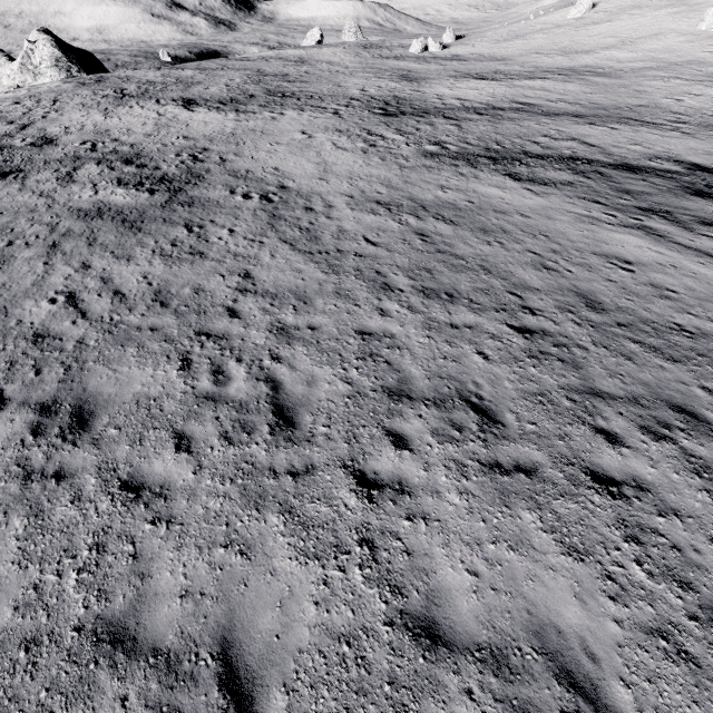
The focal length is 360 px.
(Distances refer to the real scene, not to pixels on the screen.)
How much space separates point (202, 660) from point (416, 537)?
3.23 metres

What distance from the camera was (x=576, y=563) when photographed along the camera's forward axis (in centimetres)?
530

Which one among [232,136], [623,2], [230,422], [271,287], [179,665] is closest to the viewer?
[179,665]

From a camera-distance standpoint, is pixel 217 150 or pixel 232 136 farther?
pixel 232 136

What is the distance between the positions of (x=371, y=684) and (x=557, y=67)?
223 feet

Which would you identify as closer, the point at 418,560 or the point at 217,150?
the point at 418,560

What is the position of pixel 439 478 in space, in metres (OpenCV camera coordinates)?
(1.46, 2.15, 6.28)

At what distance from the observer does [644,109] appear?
31.4 m

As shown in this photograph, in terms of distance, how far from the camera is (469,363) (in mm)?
8375

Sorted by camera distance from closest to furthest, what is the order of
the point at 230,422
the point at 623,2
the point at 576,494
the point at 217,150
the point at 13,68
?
1. the point at 576,494
2. the point at 230,422
3. the point at 217,150
4. the point at 13,68
5. the point at 623,2

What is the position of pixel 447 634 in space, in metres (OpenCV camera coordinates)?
(1.19, 3.65, 4.69)

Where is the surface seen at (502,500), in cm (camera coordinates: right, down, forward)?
(246, 242, 599)

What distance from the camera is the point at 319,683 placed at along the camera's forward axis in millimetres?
4340

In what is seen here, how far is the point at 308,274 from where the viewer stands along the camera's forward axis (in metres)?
11.3

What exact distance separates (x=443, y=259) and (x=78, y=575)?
38.5 ft

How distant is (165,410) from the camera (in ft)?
24.2

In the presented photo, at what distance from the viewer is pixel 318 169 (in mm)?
19172

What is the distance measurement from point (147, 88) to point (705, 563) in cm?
5698

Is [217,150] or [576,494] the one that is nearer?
[576,494]

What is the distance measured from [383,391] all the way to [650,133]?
31.7m

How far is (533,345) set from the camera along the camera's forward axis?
884 cm

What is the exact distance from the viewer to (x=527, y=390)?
25.5ft

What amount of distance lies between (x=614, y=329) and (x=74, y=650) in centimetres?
1224
